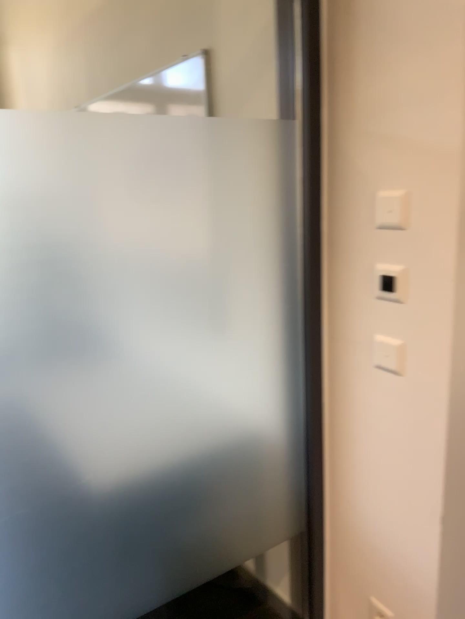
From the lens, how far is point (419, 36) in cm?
112

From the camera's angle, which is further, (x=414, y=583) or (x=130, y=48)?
(x=130, y=48)

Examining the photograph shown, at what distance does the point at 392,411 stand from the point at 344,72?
2.89 ft

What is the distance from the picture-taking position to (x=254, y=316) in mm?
1399

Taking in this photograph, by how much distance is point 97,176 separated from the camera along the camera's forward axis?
3.62 ft

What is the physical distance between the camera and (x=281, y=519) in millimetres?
1583

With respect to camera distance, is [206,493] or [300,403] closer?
[206,493]

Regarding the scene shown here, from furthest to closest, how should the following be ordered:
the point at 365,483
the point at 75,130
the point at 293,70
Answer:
the point at 365,483 > the point at 293,70 > the point at 75,130

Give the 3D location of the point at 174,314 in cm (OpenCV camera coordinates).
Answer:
(-14, 3, 126)

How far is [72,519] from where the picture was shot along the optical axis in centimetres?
120

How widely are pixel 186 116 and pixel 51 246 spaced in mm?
483

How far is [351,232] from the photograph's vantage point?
1.38 metres

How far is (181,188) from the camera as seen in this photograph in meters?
1.21

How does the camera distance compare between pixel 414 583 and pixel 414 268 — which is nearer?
pixel 414 268

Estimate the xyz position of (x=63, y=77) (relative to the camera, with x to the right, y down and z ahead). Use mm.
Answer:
(-1011, -1354, 3117)

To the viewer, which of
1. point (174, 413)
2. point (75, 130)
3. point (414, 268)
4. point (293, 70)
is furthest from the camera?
point (293, 70)

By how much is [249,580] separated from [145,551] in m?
0.94

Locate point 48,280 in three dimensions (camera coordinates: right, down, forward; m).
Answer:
(-0.38, -0.05, 1.08)

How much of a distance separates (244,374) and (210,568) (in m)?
0.57

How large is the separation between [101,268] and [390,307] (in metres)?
0.71

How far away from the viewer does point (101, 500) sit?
123cm

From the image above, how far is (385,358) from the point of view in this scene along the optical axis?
1.35 m

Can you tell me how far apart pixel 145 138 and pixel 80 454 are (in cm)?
73
